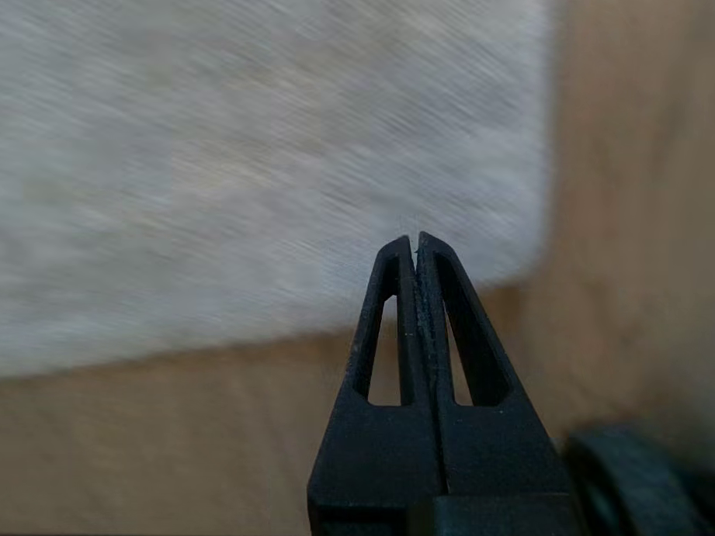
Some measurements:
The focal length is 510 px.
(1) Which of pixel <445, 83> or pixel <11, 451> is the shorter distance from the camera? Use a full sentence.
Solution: Depth-wise, of pixel <445, 83> and pixel <11, 451>, the nearer is pixel <445, 83>.
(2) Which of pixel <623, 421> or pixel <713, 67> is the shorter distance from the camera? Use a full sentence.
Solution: Depth-wise, of pixel <623, 421> and pixel <713, 67>, the nearer is pixel <713, 67>.
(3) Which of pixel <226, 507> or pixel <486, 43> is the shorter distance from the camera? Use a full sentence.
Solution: Depth-wise, of pixel <226, 507> and pixel <486, 43>, the nearer is pixel <486, 43>.
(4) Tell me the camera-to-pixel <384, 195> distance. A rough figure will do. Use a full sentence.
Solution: The camera is separated from pixel <384, 195> by 0.35 m.
